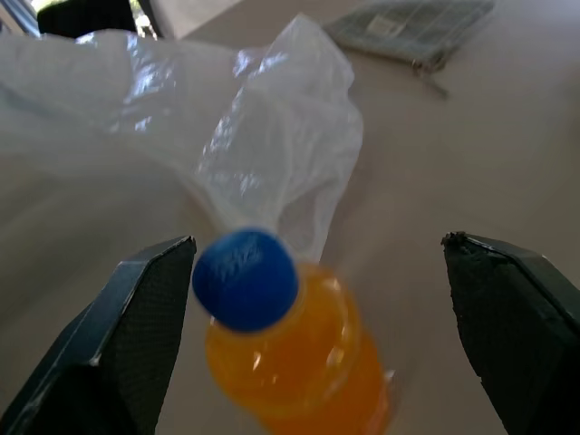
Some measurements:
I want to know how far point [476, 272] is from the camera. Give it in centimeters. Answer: 8.4 cm
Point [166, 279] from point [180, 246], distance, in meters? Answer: 0.011 m
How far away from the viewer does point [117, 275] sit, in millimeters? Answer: 73 mm
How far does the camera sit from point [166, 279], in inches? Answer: 3.2 in
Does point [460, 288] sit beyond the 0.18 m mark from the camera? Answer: no
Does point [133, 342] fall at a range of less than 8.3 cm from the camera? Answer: yes
